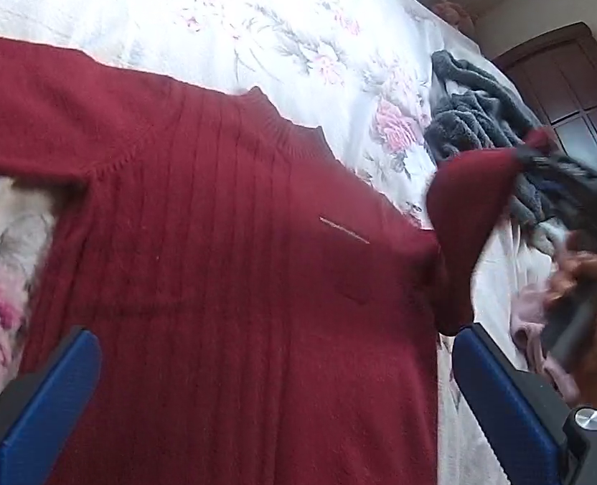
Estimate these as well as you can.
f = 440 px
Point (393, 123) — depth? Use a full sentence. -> From the viewpoint of this photo, point (393, 123) is 0.826 m away.
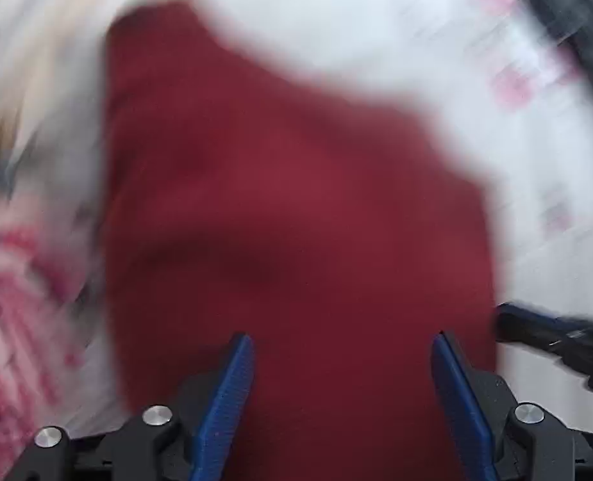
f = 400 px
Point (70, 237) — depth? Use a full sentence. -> From the viewpoint of this photo, point (70, 237) is 0.143 m away.
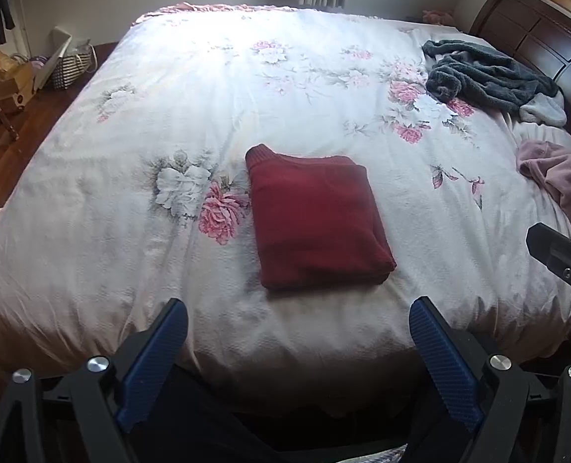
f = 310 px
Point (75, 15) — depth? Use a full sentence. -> From the viewpoint of this photo, point (75, 15) is 1.538 m away.
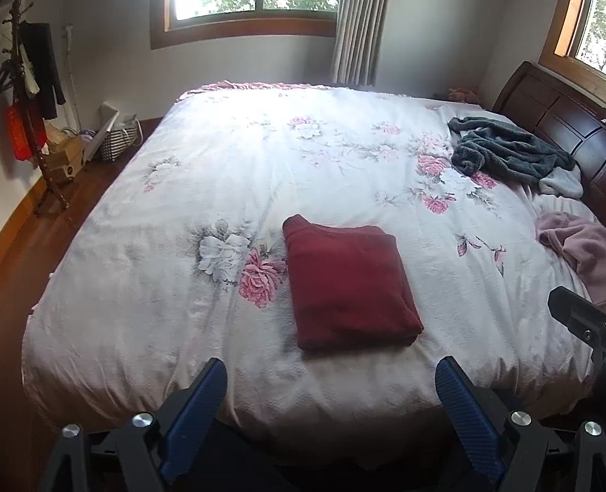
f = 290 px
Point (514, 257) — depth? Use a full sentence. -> From the viewpoint of this photo, point (514, 257) is 0.658 m away.
